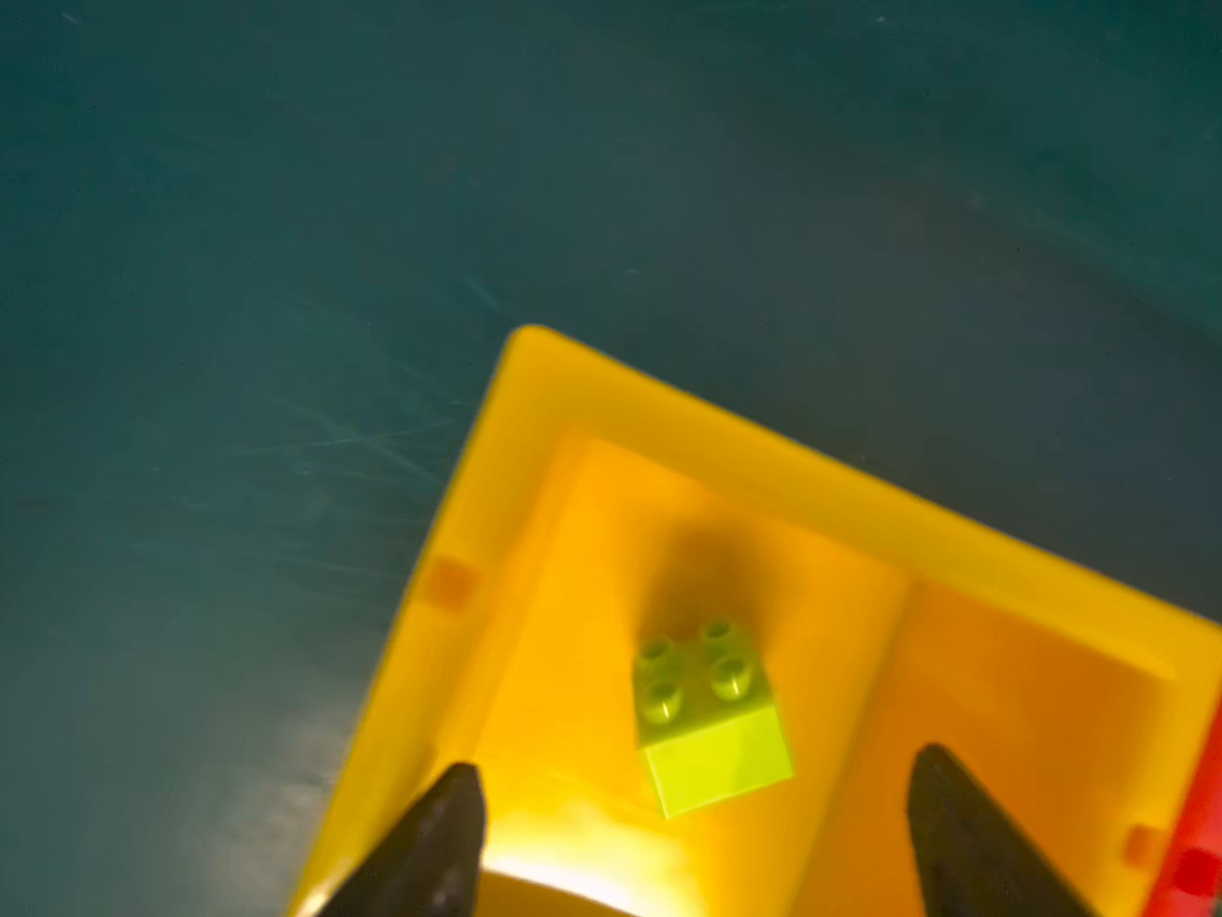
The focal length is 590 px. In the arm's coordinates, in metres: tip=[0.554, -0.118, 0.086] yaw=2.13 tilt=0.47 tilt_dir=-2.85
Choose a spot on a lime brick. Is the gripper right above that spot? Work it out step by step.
Lime brick: pixel (712, 728)
Going straight down, the gripper lands at: (658, 599)
Offset right in the image: about 0.008 m
Offset up in the image: about -0.015 m
Image right, in the arm's axes = (cos(yaw), sin(yaw)) = (cos(2.13), sin(2.13)) = (-0.531, 0.848)
Image up, in the arm's axes = (-sin(yaw), cos(yaw)) = (-0.848, -0.531)
Move = offset right * image right + offset up * image up = 0.008 * (-0.531, 0.848) + (-0.015) * (-0.848, -0.531) = (0.008, 0.015) m
Target = tip + move = (0.554, -0.118) + (0.008, 0.015) = (0.562, -0.103) m
Distance to move = sqrt(0.008^2 + 0.015^2) = 0.017 m
Lined up (within 0.02 m)? 0.017 < 0.02, so yes
